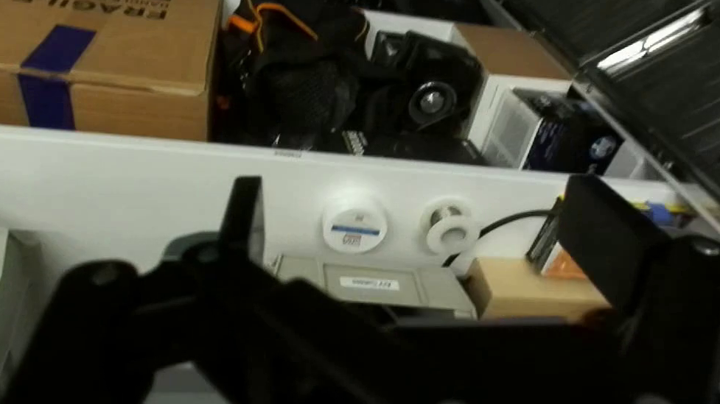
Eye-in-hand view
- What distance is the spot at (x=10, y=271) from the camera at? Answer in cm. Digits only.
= 46.2
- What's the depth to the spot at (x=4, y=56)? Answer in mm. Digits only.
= 516
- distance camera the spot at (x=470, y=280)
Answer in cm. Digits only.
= 61.8
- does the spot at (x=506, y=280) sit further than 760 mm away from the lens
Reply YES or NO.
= NO
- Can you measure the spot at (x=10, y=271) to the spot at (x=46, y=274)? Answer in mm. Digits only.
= 78
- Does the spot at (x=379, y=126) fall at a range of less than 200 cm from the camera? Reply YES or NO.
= YES
